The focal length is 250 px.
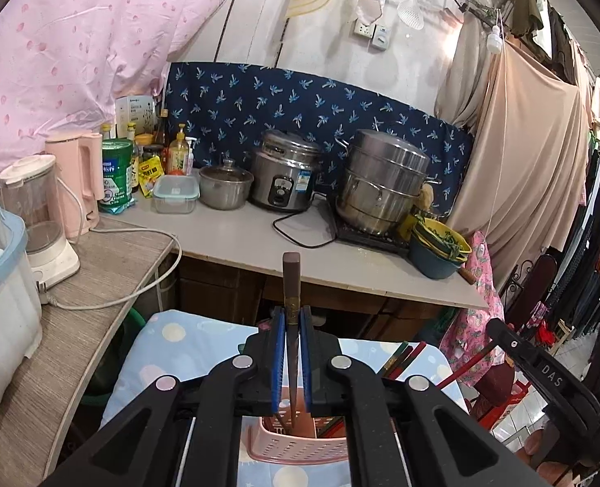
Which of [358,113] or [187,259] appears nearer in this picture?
[187,259]

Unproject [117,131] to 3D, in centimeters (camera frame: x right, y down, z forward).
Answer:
(-68.2, -42.7, 69.2)

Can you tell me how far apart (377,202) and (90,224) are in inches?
32.41

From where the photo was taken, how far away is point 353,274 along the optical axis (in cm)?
68.1

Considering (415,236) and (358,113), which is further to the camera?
(358,113)

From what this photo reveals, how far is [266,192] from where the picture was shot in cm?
83.1

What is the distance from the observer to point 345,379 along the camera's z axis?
0.071 metres

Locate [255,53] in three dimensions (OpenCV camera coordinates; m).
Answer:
(-0.194, -0.862, 0.884)

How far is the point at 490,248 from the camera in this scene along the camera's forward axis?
1121mm

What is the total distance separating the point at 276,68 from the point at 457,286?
1.108 m

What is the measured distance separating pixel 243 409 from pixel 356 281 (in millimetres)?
615

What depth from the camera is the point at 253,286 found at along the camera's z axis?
2.584 feet

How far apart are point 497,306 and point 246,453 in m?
1.155

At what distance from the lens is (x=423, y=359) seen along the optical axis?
494 millimetres

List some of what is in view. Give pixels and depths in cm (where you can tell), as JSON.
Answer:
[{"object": "green tin", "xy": [117, 167], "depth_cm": 53.6}, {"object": "dark brown chopstick", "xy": [291, 277]}]

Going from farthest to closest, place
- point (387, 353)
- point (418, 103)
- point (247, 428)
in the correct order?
point (418, 103) > point (387, 353) > point (247, 428)

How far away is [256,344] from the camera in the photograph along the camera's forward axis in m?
0.093

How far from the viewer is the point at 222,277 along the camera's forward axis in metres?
0.756
